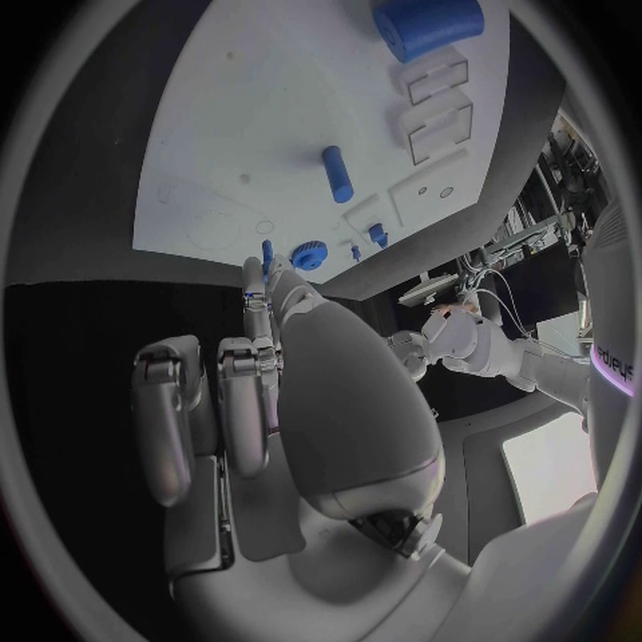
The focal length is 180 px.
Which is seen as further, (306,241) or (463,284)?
(463,284)

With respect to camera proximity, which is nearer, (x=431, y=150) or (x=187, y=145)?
(x=187, y=145)

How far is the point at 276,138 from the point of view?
10.1cm

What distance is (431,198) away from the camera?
0.211m

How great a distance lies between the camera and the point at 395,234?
0.991 ft

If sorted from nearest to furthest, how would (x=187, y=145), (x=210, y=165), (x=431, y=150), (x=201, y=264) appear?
(x=187, y=145) → (x=210, y=165) → (x=431, y=150) → (x=201, y=264)

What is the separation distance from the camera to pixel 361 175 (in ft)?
0.533

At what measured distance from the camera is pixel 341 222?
233 millimetres

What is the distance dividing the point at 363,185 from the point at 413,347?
27.4 centimetres

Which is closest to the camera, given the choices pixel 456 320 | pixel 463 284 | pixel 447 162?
pixel 447 162

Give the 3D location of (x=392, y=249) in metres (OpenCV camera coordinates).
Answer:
(0.175, -0.131, 0.378)

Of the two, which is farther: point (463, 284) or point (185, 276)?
point (463, 284)

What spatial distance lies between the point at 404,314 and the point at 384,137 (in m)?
2.654

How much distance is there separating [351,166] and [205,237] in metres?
0.164

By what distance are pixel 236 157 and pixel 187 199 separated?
5.5 cm

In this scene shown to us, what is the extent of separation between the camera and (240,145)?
0.096 meters

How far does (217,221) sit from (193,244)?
0.145 feet

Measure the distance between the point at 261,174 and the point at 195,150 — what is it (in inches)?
2.18

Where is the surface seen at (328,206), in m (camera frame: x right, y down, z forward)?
(0.014, -0.107, 0.195)

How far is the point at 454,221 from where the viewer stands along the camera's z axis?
305mm

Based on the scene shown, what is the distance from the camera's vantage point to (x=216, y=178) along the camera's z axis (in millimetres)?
112

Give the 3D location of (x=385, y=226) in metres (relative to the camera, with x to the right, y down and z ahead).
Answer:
(0.113, -0.123, 0.265)

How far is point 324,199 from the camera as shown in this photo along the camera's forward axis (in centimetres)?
18.1
